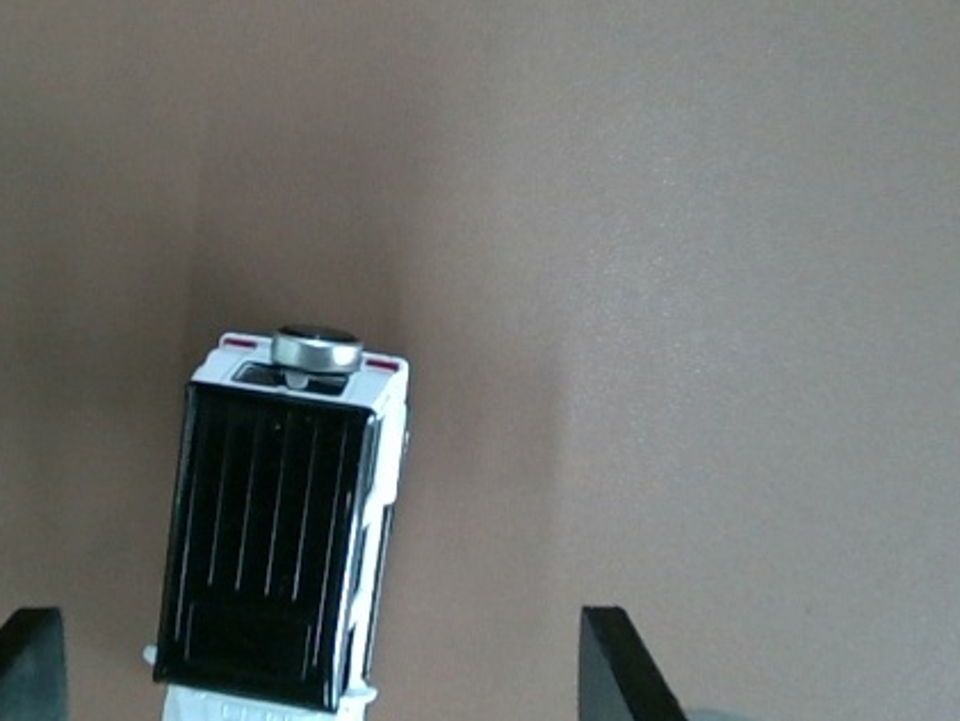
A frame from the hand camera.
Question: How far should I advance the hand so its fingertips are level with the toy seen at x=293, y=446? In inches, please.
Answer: 1.3 in more.

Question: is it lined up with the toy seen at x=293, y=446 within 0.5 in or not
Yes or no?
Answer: No.

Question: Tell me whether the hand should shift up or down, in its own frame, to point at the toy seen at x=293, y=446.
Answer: You'd move up.

